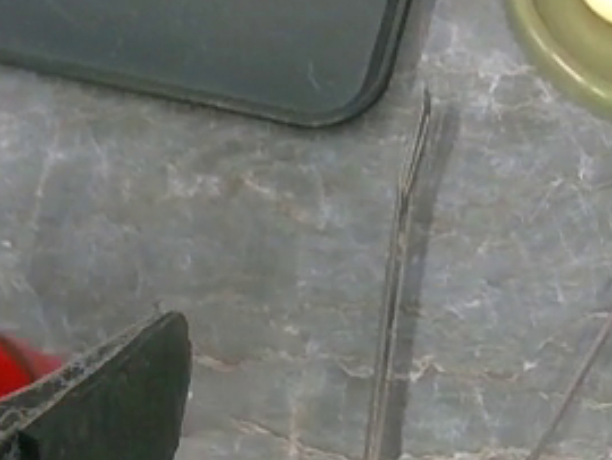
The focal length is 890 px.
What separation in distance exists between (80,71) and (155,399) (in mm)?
348

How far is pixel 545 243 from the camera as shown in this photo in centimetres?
41.3

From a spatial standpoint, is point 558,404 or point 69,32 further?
point 69,32

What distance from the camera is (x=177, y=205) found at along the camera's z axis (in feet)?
1.45

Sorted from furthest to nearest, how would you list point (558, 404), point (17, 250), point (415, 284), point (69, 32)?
point (69, 32), point (17, 250), point (415, 284), point (558, 404)

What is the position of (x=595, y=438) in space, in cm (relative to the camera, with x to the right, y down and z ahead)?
(13.0, 9.4, 38.5)

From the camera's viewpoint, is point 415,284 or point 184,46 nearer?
point 415,284

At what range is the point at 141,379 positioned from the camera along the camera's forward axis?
0.14 meters

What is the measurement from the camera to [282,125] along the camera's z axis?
44.8 cm

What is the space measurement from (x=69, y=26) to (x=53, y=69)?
0.03 meters

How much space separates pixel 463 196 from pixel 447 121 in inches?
1.57

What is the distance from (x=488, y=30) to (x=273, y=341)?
190 millimetres

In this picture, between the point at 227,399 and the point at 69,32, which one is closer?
the point at 227,399

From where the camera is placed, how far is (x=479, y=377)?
1.313 feet

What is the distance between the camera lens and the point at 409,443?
396mm

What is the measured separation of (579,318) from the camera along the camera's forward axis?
0.40 metres

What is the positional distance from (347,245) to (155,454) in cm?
29.0

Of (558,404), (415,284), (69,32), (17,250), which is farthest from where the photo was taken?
(69,32)

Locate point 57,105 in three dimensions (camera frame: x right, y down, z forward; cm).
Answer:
(-12.1, -6.2, 46.7)

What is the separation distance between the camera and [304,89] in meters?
0.45

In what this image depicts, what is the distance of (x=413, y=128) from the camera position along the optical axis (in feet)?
1.44

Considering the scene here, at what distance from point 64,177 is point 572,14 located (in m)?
0.26

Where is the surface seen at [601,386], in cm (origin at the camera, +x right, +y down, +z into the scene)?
(13.5, 7.2, 39.1)
